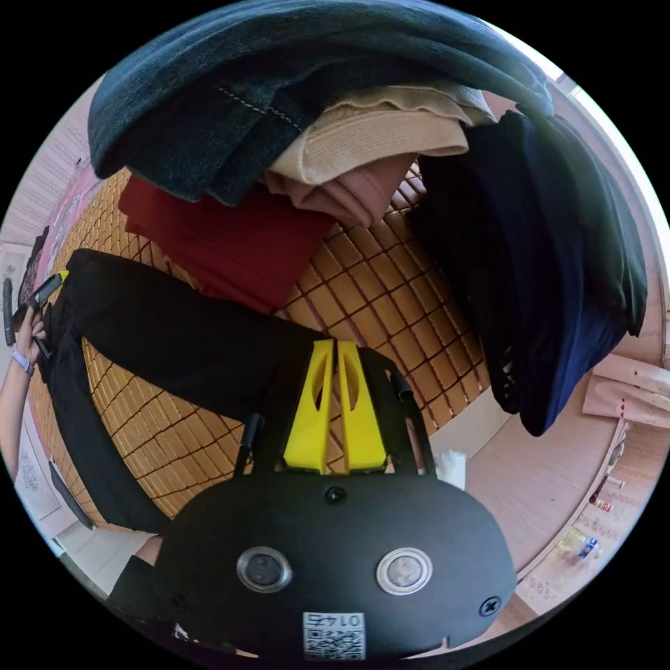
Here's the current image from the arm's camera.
Q: What depth does the camera see the spot at (422, 258) at?
A: Around 8 in.
Q: Tell me how far it is between the spot at (422, 258) and the spot at (201, 339).
A: Around 11 in.
Q: How much distance separates the camera from the spot at (184, 339)?
A: Around 7 in.
